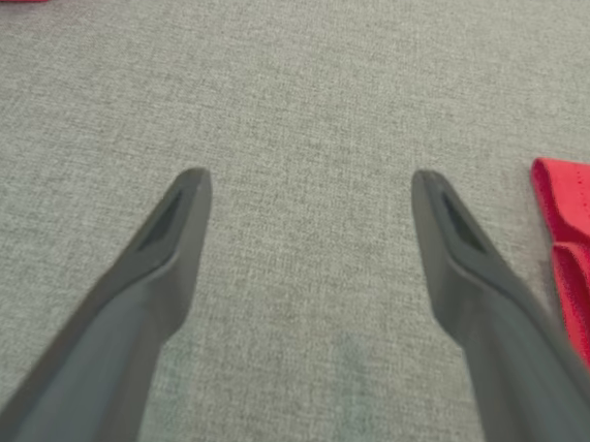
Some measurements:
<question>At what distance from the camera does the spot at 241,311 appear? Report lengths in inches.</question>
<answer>5.8</answer>
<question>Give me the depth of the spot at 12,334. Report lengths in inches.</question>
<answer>5.4</answer>
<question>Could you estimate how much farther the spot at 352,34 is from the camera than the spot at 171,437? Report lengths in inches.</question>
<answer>3.6</answer>
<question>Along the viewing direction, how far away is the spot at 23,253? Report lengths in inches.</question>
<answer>5.8</answer>
